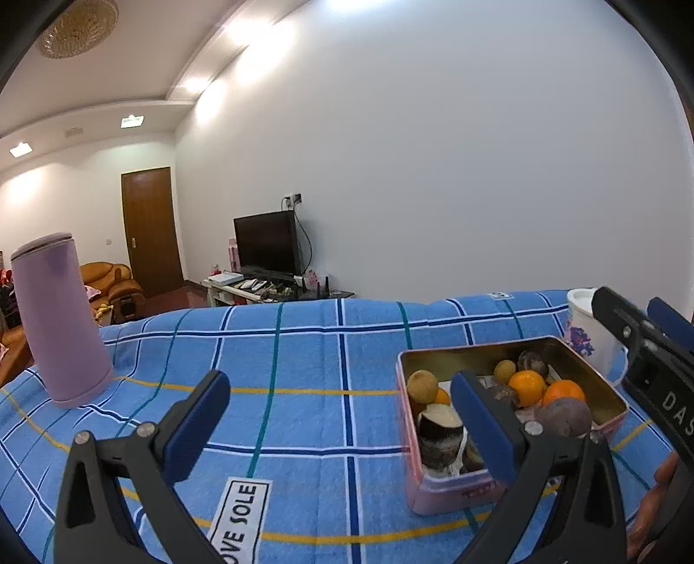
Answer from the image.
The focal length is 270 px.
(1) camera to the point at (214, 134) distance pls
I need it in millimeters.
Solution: ~2310 millimeters
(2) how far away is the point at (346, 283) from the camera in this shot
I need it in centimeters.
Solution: ~168.0 centimeters
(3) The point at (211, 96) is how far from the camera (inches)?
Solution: ~87.8 inches
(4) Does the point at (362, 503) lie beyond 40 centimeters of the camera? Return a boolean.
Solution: False
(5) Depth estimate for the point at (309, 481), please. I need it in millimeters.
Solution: ~164 millimeters
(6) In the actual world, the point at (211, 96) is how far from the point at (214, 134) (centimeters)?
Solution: ~61.8 centimeters
